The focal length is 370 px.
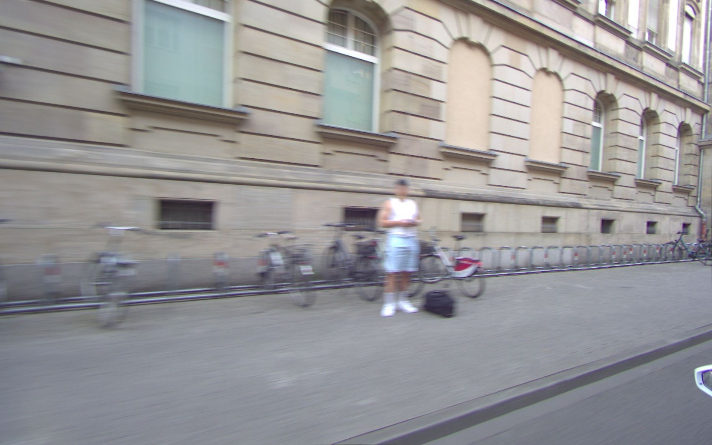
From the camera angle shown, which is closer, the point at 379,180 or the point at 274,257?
the point at 274,257

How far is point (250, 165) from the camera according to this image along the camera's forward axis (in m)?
6.73

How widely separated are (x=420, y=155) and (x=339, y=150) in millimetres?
2162

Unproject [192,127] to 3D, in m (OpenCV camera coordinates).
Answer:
(-2.85, -1.60, 6.25)

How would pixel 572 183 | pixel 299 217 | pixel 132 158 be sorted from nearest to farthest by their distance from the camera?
pixel 132 158 → pixel 299 217 → pixel 572 183

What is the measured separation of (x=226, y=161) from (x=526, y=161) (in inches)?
333

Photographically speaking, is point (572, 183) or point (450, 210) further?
point (572, 183)

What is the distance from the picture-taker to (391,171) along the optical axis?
8433mm

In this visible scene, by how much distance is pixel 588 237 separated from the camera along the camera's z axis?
12.3 meters

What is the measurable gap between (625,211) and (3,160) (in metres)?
17.1

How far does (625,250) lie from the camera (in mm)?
12823

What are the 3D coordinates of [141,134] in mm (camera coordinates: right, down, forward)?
(-3506, -1403, 5882)

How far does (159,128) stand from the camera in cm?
604

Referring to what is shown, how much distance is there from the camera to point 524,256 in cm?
1056

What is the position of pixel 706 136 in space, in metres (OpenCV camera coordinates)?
(16.13, -3.95, 16.91)

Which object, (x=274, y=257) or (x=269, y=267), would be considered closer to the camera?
(x=274, y=257)

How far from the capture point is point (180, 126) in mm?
6191

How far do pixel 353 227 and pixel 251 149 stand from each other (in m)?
2.59

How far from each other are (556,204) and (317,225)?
816cm

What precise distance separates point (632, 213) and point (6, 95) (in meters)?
17.7

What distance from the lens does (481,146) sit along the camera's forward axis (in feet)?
32.9

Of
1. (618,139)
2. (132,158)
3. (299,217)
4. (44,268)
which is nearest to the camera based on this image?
(44,268)

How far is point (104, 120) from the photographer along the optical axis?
18.4ft
